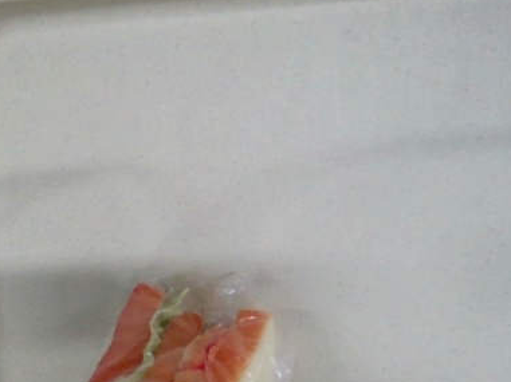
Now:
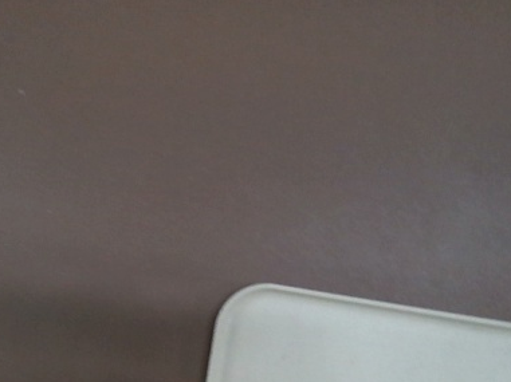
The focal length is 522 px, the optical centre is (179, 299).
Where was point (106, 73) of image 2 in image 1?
out of view
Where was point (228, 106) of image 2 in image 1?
out of view
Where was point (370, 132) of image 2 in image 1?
out of view
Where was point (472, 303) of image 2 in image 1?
out of view
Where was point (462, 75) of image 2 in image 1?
out of view
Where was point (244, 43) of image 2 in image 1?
out of view
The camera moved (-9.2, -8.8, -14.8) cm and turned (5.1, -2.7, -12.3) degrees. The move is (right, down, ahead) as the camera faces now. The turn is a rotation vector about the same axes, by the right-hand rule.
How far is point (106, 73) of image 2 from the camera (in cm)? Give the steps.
Match in image 1: out of view, so can't triangulate
Depth by eye ~ 36.3 cm
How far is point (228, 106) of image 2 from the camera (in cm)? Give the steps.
Match in image 1: out of view, so can't triangulate
Depth by eye ~ 34.9 cm
